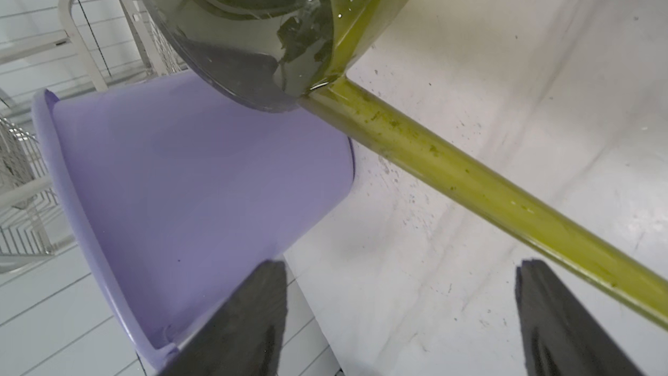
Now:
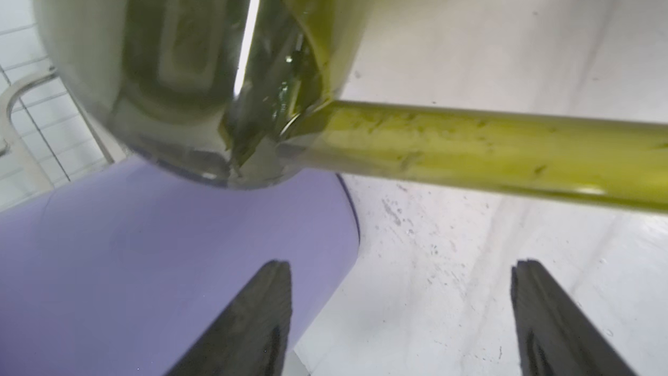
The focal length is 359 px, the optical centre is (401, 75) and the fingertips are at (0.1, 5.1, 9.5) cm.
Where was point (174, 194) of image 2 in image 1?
[214, 112]
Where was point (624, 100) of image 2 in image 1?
[567, 120]
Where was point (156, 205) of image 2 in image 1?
[200, 118]
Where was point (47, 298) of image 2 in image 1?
[118, 170]
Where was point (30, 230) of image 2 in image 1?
[107, 117]
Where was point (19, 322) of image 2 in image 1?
[99, 183]
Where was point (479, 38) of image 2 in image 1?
[472, 43]
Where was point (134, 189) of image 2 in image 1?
[182, 102]
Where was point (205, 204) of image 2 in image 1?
[238, 125]
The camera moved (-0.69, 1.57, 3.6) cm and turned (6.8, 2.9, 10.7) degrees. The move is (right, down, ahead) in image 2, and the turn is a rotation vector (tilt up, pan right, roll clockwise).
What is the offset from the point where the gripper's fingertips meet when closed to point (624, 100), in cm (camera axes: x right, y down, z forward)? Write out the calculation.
Same point in image 1: (567, 120)
Lens distortion: small
With the camera's turn undone = (567, 120) rotated by (-6.8, -2.9, -10.7) degrees = (557, 132)
Shift in x = 557 - 624 = -67 px
Pixels from centre = 557 - 401 = 156 px
Depth = (focal length * move right - pixels from centre * move ahead) / shift = (359 * (-0.69) - 156 * 3.6) / (-67) = (-247.71 - 561.6) / (-67) = -809.31 / (-67) = 12.1 cm
Right of the camera = (x - centre x) * depth / focal length = (624 - 401) * 12.1 / 359 = 7.5 cm
Down from the camera = (y - centre y) * depth / focal length = (100 - 75) * 12.1 / 359 = 0.8 cm
From the fingertips = (right, down, depth) - fingertips = (7.5, 0.8, 12.1) - (0.1, 5.1, 9.5) = (7.4, -4.3, 2.6) cm
Between the fingers? no
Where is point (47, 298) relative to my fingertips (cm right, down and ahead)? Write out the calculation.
Same point in image 1: (118, 170)
Lens distortion: small
With the camera's turn undone = (118, 170) rotated by (-6.8, -2.9, -10.7) degrees = (101, 281)
Shift in x = 101 - 47 = 54 px
Pixels from centre = 101 - 401 = -300 px
Depth = (focal length * move right - pixels from centre * move ahead) / shift = (359 * (-0.69) - (-300) * 3.6) / 54 = (-247.71 - (-1080)) / 54 = 832.29 / 54 = 15.4 cm
Right of the camera: about -15.2 cm
Down from the camera: about 9.0 cm
From the fingertips = (right, down, depth) - fingertips = (-15.2, 9.0, 15.4) - (0.1, 5.1, 9.5) = (-15.3, 3.9, 5.9) cm
Between the fingers? no
